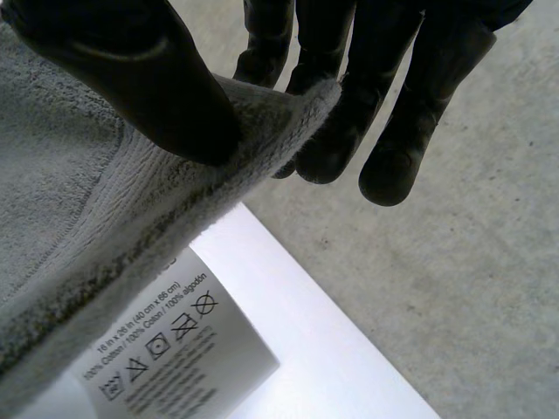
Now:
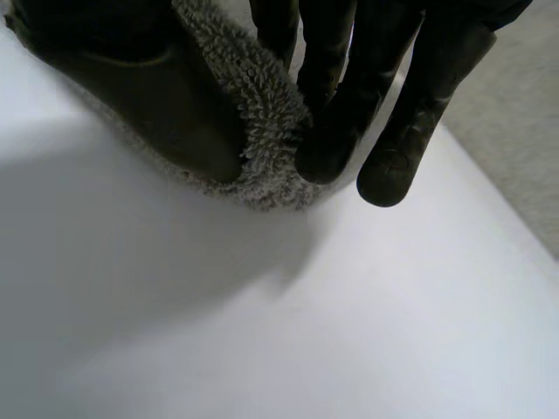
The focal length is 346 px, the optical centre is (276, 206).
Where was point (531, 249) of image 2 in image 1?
[392, 399]
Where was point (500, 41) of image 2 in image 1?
[347, 226]
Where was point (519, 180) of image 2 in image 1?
[383, 331]
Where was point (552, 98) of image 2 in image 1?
[389, 268]
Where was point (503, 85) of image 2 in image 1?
[356, 257]
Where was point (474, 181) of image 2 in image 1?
[340, 341]
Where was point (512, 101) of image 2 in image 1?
[364, 270]
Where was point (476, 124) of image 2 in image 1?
[344, 287]
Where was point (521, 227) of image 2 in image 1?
[389, 375]
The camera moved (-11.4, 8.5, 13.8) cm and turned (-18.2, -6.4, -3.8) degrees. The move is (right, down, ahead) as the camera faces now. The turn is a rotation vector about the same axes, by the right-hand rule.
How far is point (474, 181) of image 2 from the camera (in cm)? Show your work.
In image 1: (340, 341)
Lens distortion: small
Without the rotation = (340, 341) rotated by (18.2, 6.4, 3.8) degrees = (370, 232)
Parallax in x = 370 - 474 = -104 px
Pixels from centre = 370 - 276 = 94 px
Depth = (focal length · move right - pixels from centre · move ahead) / parallax = (346 · (-11.4) - 94 · 13.8) / (-104) = (-3944.4 - 1297.2) / (-104) = -5241.6 / (-104) = 50.4 cm
